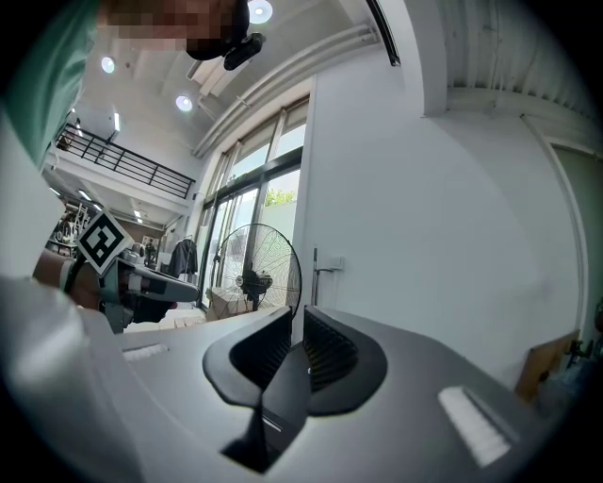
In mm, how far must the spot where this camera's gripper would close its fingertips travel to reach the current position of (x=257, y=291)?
864

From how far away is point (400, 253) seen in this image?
67.5cm

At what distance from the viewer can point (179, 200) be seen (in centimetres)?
344.8

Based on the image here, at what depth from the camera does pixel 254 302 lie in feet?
2.868

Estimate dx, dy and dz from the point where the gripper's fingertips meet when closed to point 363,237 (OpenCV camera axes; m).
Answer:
(0.394, -0.044, 0.710)

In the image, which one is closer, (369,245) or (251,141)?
(369,245)

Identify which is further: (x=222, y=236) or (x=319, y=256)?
(x=222, y=236)

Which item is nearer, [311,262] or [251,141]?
[311,262]

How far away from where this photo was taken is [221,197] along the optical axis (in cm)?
271.2

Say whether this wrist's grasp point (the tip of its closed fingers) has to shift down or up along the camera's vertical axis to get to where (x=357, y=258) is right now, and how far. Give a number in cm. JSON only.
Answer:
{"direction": "down", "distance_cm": 7.9}

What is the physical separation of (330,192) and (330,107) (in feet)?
3.784

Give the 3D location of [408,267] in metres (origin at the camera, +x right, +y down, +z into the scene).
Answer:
(0.578, 0.167, 0.637)

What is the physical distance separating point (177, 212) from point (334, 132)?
15.408 ft

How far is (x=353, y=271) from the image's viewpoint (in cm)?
80.1

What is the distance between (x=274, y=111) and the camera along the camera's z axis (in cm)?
247.2

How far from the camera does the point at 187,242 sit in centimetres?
247.1

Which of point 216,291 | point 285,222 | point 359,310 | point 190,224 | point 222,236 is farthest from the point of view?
point 190,224

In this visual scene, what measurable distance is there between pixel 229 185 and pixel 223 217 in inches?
24.68

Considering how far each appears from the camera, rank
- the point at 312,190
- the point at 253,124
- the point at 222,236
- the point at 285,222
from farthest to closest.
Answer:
the point at 253,124, the point at 222,236, the point at 285,222, the point at 312,190

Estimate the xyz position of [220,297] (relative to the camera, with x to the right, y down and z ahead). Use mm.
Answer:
(-709, 563, 1146)

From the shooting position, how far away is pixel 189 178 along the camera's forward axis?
370.6 centimetres

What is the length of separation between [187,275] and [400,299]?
4004mm

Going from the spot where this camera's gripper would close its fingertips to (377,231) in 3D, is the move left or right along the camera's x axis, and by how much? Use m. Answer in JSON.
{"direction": "right", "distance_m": 0.467}

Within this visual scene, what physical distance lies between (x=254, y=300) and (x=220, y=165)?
160.26 inches

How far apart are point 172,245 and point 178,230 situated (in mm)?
527

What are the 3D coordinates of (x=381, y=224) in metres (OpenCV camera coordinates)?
(0.483, -0.064, 0.771)

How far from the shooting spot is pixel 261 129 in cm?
273.8
